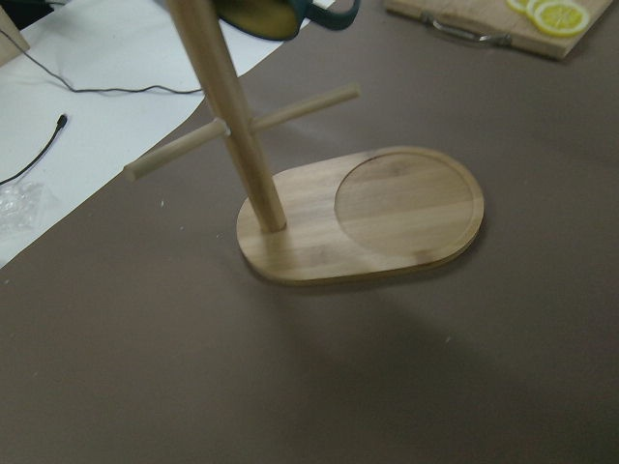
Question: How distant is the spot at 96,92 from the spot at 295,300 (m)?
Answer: Straight line: 0.616 metres.

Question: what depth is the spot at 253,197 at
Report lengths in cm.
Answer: Looks like 36.4 centimetres.

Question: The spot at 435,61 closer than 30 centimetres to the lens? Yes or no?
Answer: No

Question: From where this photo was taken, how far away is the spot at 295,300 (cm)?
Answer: The spot at 295,300 sits about 36.8 centimetres away.

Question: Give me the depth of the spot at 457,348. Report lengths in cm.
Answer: 32.6 centimetres from the camera.

